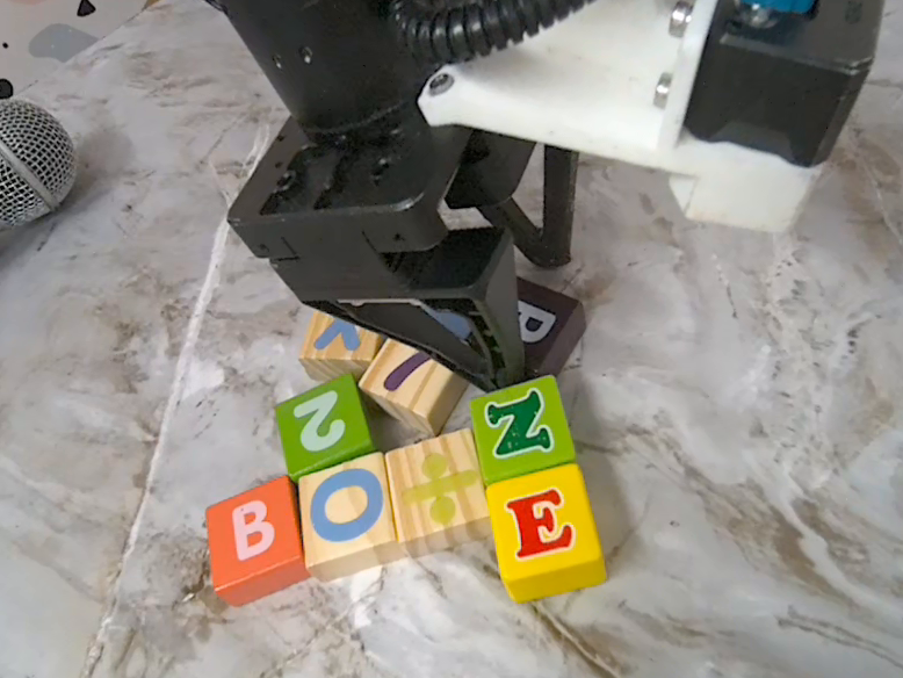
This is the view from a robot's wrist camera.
1. Sliding the block at [258, 564] straight sideways out of the frame, which way is the shorter trip, left or right?
left
2. Tap the microphone on its side farthest from the block at [258, 564]. Does it scoot left or right as the camera sees it?
right
3. To give the microphone more sideways clearance from the cube at [320, 419], which way should the microphone be slid in the image, right or left?
left
